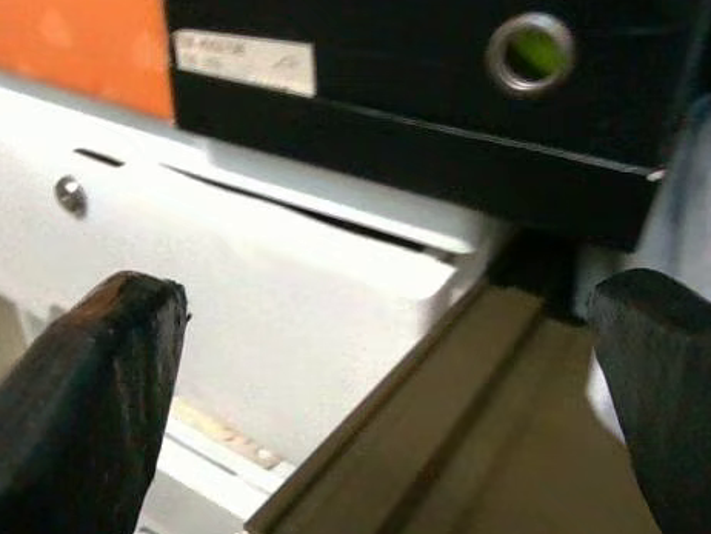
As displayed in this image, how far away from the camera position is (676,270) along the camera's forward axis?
21.6 centimetres

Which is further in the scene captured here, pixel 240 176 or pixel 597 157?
pixel 240 176

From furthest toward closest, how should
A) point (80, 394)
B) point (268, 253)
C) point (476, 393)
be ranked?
point (268, 253)
point (476, 393)
point (80, 394)

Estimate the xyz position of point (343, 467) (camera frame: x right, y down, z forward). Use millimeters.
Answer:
(-4, 64, 200)

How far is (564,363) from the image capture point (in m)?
0.254

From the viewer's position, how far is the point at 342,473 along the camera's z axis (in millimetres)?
198

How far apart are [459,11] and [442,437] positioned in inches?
5.60

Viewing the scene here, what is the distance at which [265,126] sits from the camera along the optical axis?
26.4 cm

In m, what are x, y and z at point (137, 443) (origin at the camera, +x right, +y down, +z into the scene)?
(-0.028, 0.022, 0.079)

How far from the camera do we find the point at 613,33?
18.2 centimetres

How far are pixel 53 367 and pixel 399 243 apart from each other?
22.2 centimetres

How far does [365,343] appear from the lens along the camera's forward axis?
0.952 feet

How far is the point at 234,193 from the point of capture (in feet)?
0.986

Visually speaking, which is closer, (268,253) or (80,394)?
(80,394)

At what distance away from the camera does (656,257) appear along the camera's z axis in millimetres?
222

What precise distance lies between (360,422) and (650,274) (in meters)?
0.138

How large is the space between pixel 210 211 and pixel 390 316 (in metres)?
0.102

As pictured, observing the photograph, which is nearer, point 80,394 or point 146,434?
point 80,394

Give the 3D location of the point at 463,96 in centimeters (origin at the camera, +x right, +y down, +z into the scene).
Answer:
(3.7, -5.9, 21.4)

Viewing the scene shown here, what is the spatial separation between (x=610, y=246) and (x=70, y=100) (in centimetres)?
29.0

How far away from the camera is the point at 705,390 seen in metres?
0.071

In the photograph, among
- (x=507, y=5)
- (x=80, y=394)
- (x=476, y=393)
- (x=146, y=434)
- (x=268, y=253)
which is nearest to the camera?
(x=80, y=394)

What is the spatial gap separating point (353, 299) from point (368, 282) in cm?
1.4
